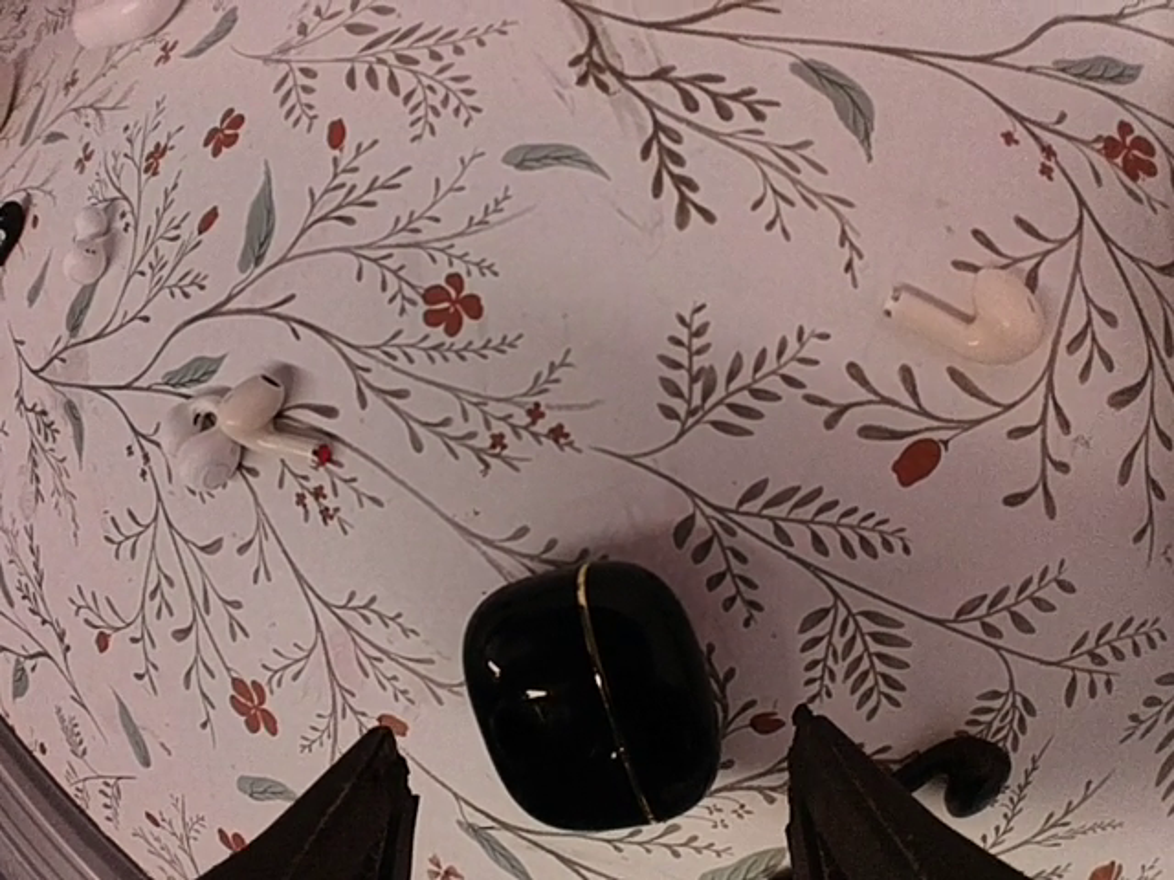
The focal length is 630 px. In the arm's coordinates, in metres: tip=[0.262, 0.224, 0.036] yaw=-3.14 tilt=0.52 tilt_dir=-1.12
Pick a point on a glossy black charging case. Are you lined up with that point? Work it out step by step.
Glossy black charging case: at (584, 660)
Where the gripper would land: (601, 748)
Offset right in the picture ~ -0.003 m
Offset up in the picture ~ 0.016 m
Picture right, in the arm's axes = (cos(yaw), sin(yaw)) = (cos(-3.14), sin(-3.14)) = (-1.000, -0.002)
Picture up, in the arm's axes = (-sin(yaw), cos(yaw)) = (0.002, -1.000)
Move = offset right * picture right + offset up * picture up = -0.003 * (-1.000, -0.002) + 0.016 * (0.002, -1.000) = (0.003, -0.016) m
Goal = tip + move = (0.262, 0.224) + (0.003, -0.016) = (0.265, 0.208) m
Distance to move = sqrt(0.003**2 + (-0.016)**2) = 0.016 m
Lined up (within 0.02 m)? 0.016 < 0.02, so yes
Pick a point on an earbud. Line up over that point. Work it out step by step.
Earbud: at (1004, 329)
Where the gripper would land: (601, 748)
Offset right in the picture ~ 0.073 m
Offset up in the picture ~ 0.070 m
Picture right, in the arm's axes = (cos(yaw), sin(yaw)) = (cos(-3.14), sin(-3.14)) = (-1.000, -0.002)
Picture up, in the arm's axes = (-sin(yaw), cos(yaw)) = (0.002, -1.000)
Move = offset right * picture right + offset up * picture up = 0.073 * (-1.000, -0.002) + 0.070 * (0.002, -1.000) = (-0.073, -0.070) m
Goal = tip + move = (0.262, 0.224) + (-0.073, -0.070) = (0.189, 0.154) m
Distance to move = sqrt((-0.073)**2 + (-0.070)**2) = 0.101 m
Lined up before the move (within 0.02 m)? 0.101 >= 0.02, so no
